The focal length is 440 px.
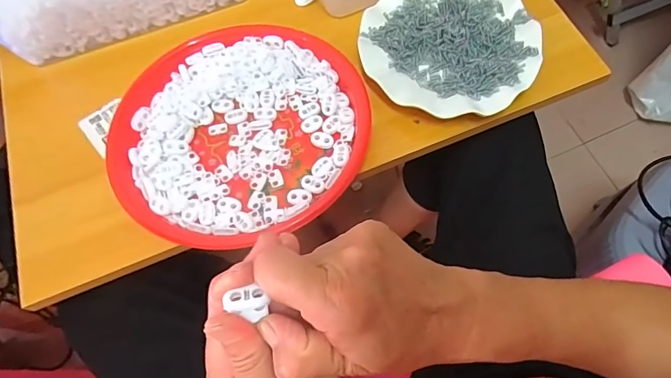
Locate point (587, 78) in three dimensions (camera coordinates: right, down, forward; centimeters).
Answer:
(26.0, -11.3, 42.5)

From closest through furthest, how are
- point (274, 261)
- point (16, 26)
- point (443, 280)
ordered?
point (274, 261) < point (443, 280) < point (16, 26)

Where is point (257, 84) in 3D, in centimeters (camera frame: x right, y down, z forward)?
(-7.5, -10.4, 46.3)

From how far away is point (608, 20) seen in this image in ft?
3.058

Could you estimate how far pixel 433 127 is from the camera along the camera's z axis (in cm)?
43.2

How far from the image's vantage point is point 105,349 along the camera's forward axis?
443 millimetres

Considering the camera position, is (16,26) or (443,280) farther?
(16,26)

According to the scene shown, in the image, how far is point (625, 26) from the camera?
3.123ft

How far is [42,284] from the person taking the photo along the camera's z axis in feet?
1.378

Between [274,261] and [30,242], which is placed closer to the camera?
[274,261]

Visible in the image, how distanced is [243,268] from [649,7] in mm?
1100

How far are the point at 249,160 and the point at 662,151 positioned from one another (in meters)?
0.894

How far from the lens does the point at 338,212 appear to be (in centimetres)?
79.6

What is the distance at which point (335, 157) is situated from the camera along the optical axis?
420 millimetres

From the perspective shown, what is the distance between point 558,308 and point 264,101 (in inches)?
13.18

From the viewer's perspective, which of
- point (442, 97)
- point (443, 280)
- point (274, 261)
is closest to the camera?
point (274, 261)

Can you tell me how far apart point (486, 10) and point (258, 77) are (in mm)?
250

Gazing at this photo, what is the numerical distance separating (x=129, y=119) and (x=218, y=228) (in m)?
0.149

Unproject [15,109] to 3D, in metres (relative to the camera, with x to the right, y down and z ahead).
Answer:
(-0.317, -0.079, 0.499)

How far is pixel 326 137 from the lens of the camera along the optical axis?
0.433 meters

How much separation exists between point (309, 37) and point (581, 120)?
707 millimetres

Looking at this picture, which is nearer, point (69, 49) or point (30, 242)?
point (30, 242)

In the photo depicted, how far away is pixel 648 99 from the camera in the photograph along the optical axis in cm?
85.6
